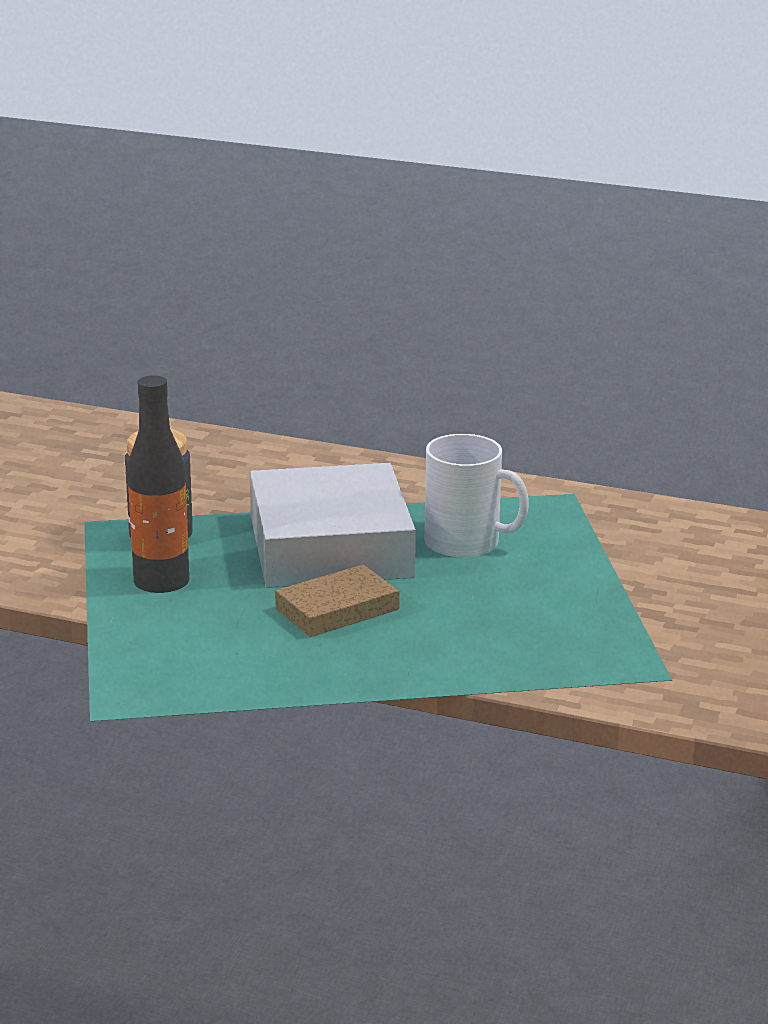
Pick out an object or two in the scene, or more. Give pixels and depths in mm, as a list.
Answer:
- mug (467, 495): 2182 mm
- box (330, 522): 2157 mm

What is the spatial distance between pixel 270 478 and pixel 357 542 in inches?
6.53

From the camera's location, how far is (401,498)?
2211mm

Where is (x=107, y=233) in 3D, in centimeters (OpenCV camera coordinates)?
(-84.0, -84.6, 610.8)

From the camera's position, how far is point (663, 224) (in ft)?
20.444

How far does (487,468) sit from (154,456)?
364mm

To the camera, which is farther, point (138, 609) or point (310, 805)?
point (310, 805)

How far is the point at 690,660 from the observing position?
6.633 ft

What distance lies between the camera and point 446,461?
2.247m

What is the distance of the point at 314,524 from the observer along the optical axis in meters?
2.153

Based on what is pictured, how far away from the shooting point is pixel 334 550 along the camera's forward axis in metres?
2.141

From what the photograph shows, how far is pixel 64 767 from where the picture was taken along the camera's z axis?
3.520m

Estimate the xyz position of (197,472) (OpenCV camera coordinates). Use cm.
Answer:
(-22.3, -4.7, 240.6)

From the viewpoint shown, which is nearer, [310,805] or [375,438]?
[310,805]

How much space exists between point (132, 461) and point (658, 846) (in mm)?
1556

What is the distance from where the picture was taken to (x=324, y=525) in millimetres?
2151

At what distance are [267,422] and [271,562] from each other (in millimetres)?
2739

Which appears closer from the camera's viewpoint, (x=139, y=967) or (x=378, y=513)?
(x=378, y=513)
